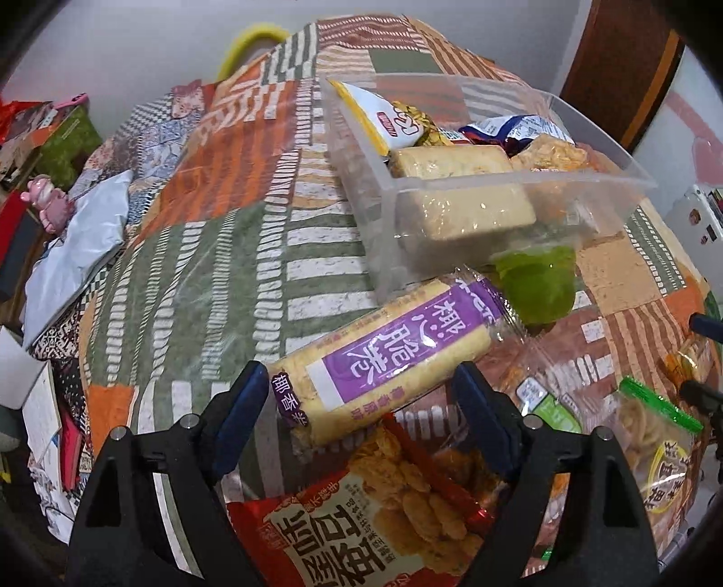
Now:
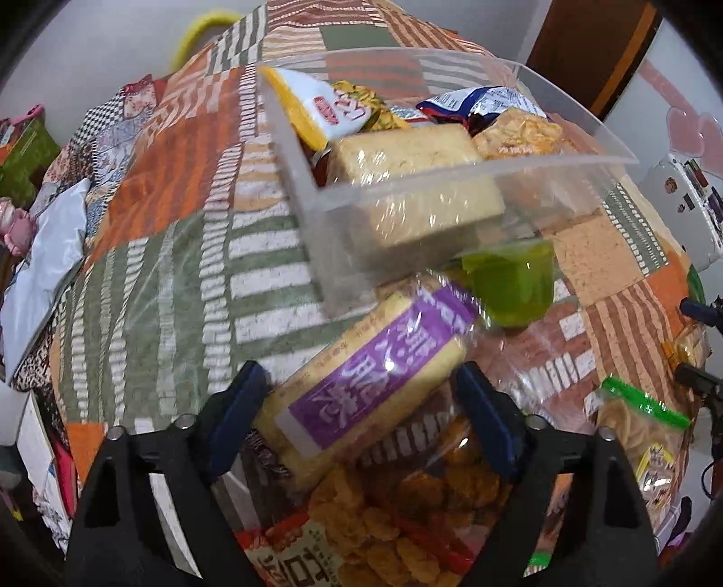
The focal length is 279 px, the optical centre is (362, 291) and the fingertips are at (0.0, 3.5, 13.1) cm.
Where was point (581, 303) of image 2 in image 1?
[601, 312]
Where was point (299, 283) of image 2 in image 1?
[352, 273]
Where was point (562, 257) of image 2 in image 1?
[586, 271]
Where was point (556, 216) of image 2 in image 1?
[581, 235]
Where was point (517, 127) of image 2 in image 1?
[547, 151]
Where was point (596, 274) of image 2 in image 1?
[616, 288]
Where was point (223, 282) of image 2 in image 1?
[279, 266]
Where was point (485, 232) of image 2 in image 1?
[518, 243]
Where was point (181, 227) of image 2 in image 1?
[242, 214]
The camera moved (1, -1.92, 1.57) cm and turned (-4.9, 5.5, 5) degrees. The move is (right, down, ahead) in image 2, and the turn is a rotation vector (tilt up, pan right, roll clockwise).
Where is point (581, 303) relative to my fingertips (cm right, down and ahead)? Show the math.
Same point in image 1: (601, 312)
Lens distortion: too large to triangulate
Estimated depth ≈ 13.6 cm
Right of the camera ≈ 13.9 cm
Down from the camera ≈ 0.8 cm
Offset = (right, down, depth) - fingertips = (13.9, 0.8, 13.6) - (0.0, 3.5, 13.1) = (13.9, -2.7, 0.5) cm
Is that point where the fingertips would close? no
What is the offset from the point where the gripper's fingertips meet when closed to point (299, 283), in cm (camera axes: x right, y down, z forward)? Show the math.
Same point in image 1: (352, 273)
Lens distortion: small
With the camera's turn undone = (352, 273) rotated by (4.9, -5.5, -5) degrees = (322, 251)
Shift in y = 251 - 283 = -32 px
Pixels from centre = 251 - 291 = -40 px
Depth = (focal length × move down - pixels from centre × move ahead) / shift = (279 × (-1.92) - (-40) × 1.57) / (-32) = (-535.68 - (-62.8)) / (-32) = -472.88 / (-32) = 14.8 cm
Right of the camera = (x - centre x) × depth / focal length = (299 - 362) × 14.8 / 279 = -3.3 cm
Down from the camera = (y - centre y) × depth / focal length = (283 - 291) × 14.8 / 279 = -0.4 cm
Offset = (right, down, depth) - fingertips = (-3.3, -0.4, 14.8) - (0.0, 3.5, 13.1) = (-3.3, -3.9, 1.7) cm
Is that point where the fingertips would close? no
